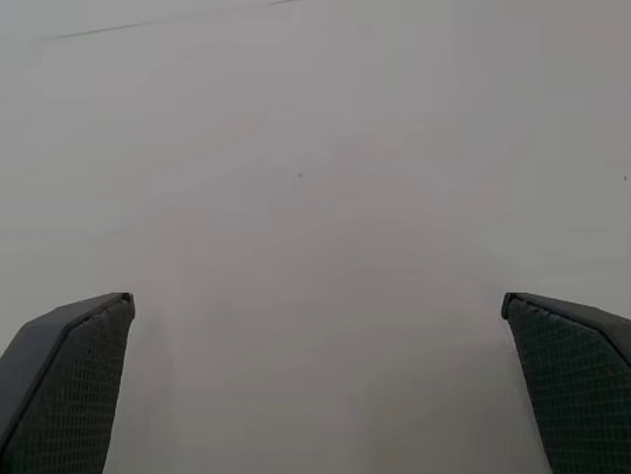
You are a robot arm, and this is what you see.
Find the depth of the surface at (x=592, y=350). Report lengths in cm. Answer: 7.6 cm
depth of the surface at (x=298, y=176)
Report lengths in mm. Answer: 139 mm
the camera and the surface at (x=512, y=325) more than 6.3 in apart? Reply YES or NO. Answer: NO
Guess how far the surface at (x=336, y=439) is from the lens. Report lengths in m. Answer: 0.095 m
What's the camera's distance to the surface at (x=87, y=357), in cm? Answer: 7.5 cm
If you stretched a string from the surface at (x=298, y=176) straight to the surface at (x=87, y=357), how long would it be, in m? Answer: 0.077 m
